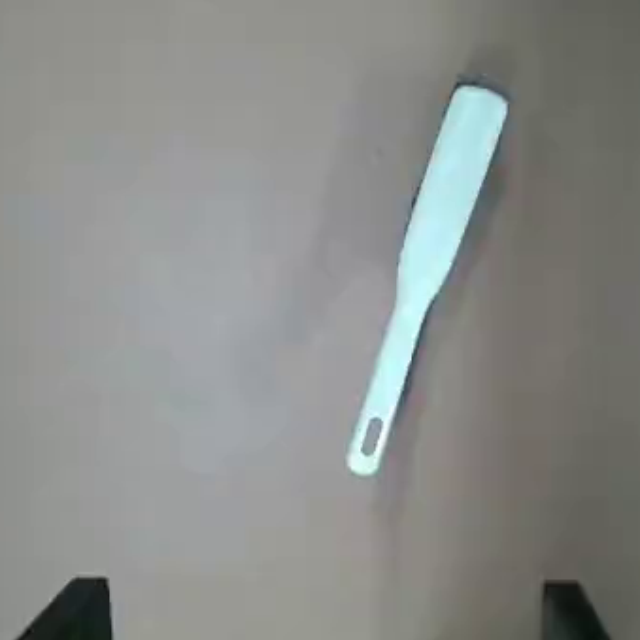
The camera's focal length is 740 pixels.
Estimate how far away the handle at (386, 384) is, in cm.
52.1
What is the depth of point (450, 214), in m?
0.504
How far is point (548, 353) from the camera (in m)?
0.581
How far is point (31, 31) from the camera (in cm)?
52.1
